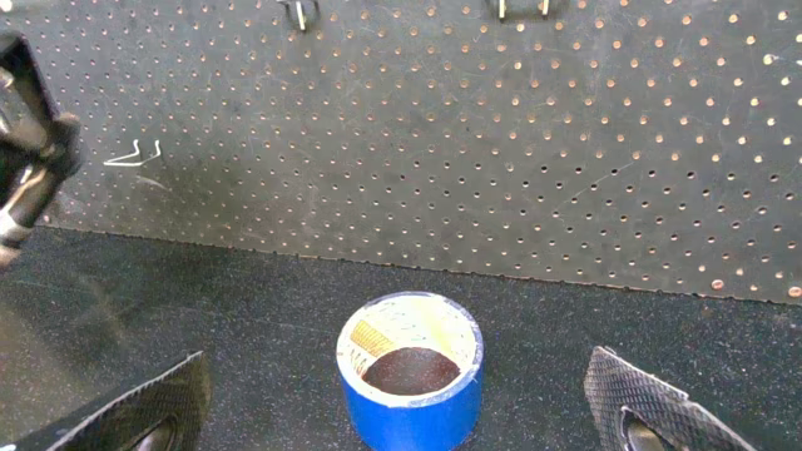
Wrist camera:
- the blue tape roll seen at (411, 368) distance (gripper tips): 0.21 meters
